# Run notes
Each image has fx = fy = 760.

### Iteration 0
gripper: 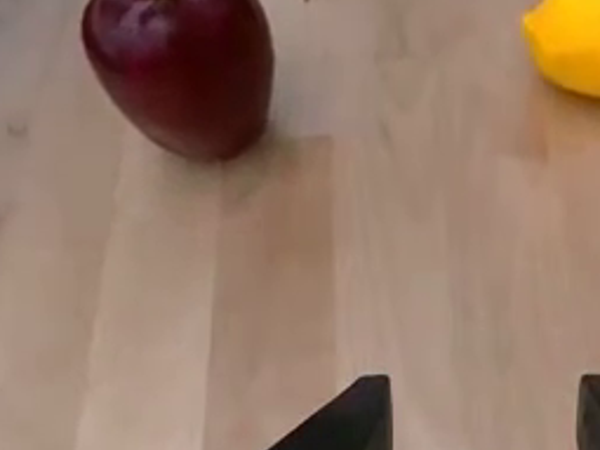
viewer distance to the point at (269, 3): 15.8 inches.
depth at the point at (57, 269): 12.9 inches.
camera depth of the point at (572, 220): 11.7 inches.

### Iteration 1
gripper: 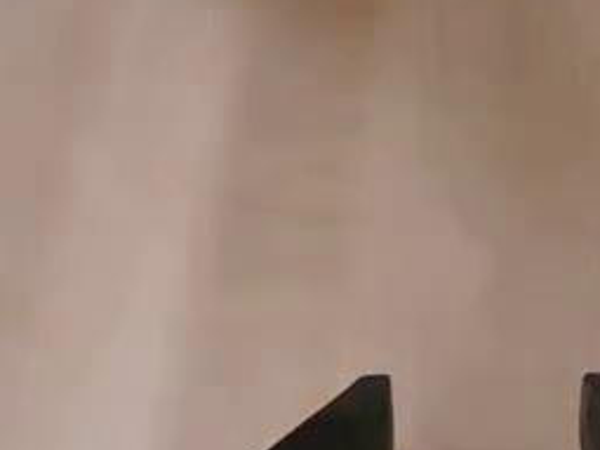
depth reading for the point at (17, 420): 9.3 inches.
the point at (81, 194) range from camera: 10.4 inches.
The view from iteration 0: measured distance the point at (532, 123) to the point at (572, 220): 2.1 inches.
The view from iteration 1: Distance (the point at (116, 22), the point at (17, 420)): 5.6 inches.

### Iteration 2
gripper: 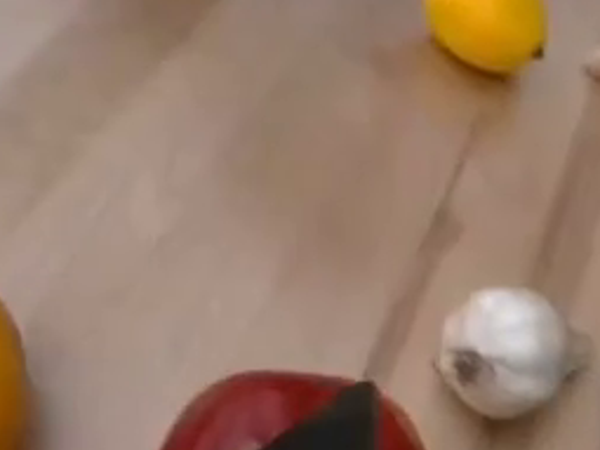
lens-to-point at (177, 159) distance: 13.1 inches.
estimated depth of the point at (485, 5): 14.2 inches.
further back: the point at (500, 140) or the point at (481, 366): The point at (500, 140).
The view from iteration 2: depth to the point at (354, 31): 15.5 inches.
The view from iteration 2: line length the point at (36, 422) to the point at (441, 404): 5.4 inches.
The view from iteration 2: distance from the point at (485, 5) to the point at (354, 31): 2.7 inches.
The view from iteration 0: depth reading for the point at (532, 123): 13.0 inches.
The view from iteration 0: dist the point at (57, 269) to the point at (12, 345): 1.4 inches.
